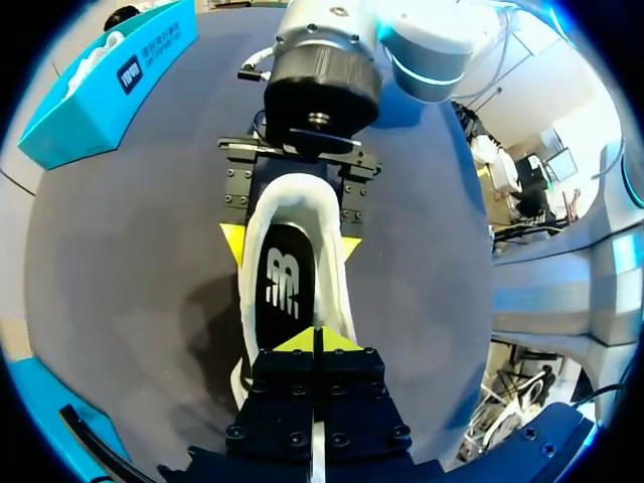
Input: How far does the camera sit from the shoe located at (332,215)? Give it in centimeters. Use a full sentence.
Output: Measured from the camera, the shoe located at (332,215) is 12.5 cm away.
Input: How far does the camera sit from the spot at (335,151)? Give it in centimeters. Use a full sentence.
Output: Measured from the camera, the spot at (335,151) is 14.9 cm away.
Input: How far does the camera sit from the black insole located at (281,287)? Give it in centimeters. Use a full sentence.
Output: Measured from the camera, the black insole located at (281,287) is 17.6 cm away.
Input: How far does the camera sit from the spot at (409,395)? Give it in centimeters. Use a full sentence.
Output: Measured from the camera, the spot at (409,395) is 21.8 cm away.
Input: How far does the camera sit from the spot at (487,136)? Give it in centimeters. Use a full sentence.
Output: Measured from the camera, the spot at (487,136) is 142.3 cm away.
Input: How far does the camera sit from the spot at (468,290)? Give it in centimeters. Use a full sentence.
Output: Measured from the camera, the spot at (468,290) is 26.9 cm away.
